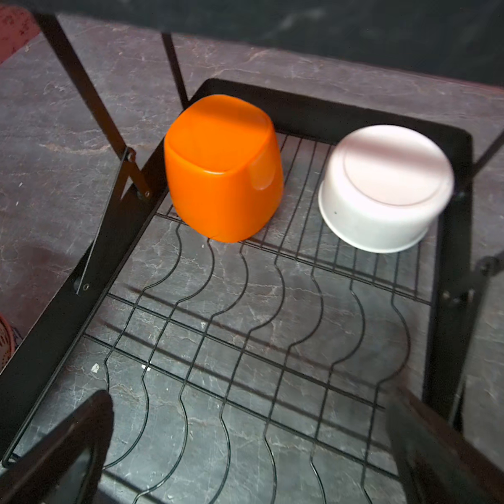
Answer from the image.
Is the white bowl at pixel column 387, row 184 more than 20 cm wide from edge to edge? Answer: No
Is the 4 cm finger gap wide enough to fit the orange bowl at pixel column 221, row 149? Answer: No
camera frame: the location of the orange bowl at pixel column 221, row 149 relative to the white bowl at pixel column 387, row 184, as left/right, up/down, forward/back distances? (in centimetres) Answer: Left 13.5 cm, up 2.5 cm, back 0.4 cm
